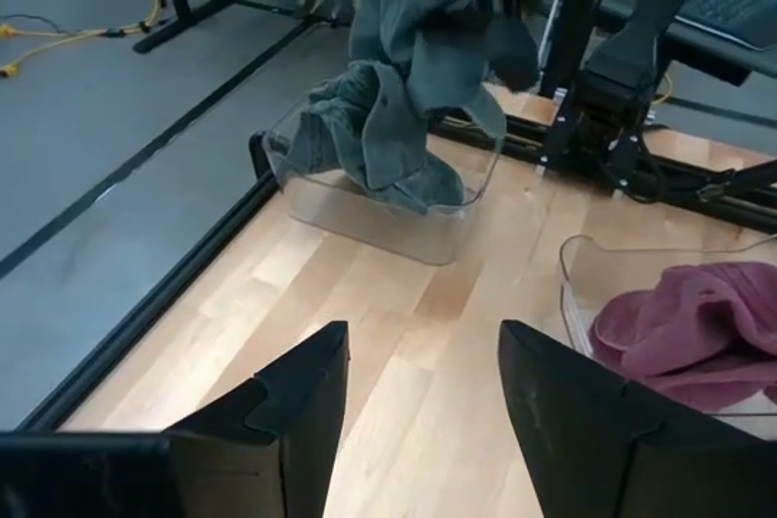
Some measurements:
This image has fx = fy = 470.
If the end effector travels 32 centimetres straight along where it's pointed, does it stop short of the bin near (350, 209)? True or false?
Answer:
True
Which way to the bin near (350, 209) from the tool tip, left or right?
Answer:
Left.
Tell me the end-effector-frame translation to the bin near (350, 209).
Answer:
Left: 5.1 centimetres, down: 6.9 centimetres, forward: 42.7 centimetres.
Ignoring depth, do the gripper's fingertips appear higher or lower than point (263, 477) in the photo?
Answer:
Higher.
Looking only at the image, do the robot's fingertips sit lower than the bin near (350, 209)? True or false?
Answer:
True.
